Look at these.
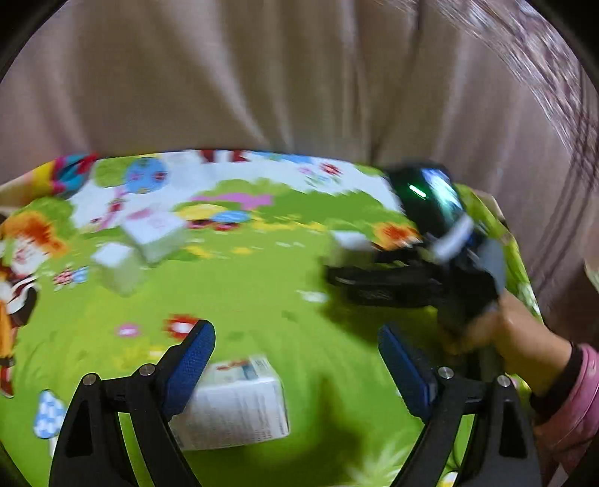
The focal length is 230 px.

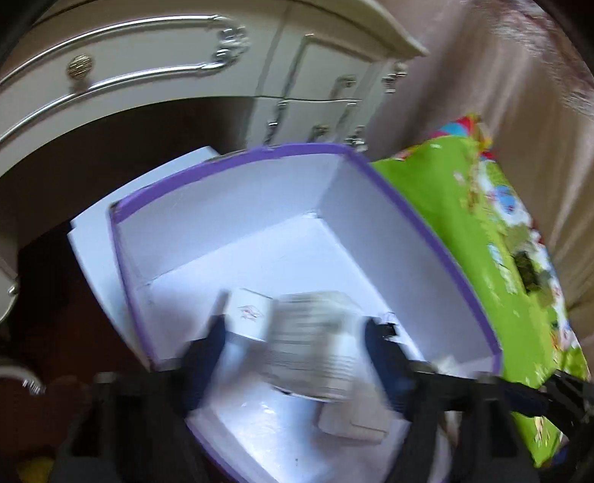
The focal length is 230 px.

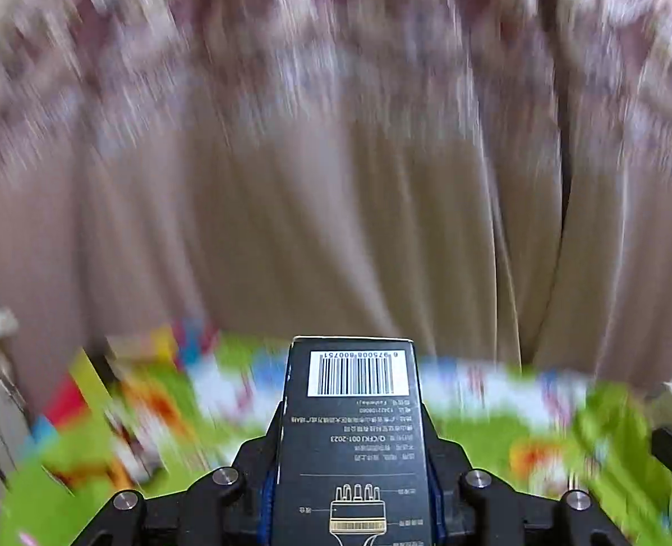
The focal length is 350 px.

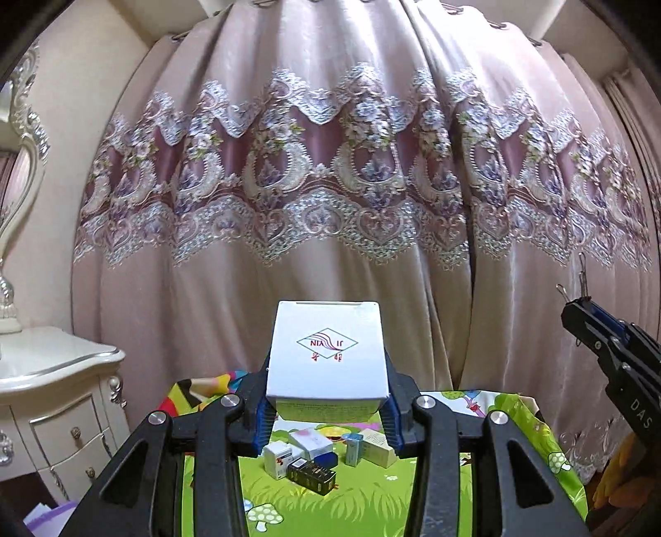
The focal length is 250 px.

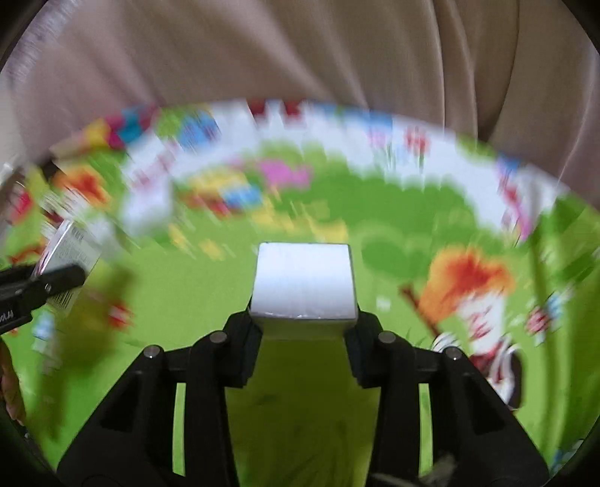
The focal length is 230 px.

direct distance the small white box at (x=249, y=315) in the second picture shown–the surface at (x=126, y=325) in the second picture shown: 13.5 centimetres
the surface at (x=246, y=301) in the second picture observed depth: 18.6 centimetres
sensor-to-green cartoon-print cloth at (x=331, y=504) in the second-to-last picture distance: 31.3 centimetres
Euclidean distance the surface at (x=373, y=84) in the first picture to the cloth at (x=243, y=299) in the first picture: 48.0 centimetres
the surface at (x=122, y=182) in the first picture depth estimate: 35.6 centimetres
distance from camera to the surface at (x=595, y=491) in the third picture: 30.8 centimetres
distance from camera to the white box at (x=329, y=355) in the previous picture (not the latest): 8.6 centimetres
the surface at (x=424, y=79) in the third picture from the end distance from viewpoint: 48.5 centimetres
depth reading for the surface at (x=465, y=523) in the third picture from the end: 5.9 centimetres
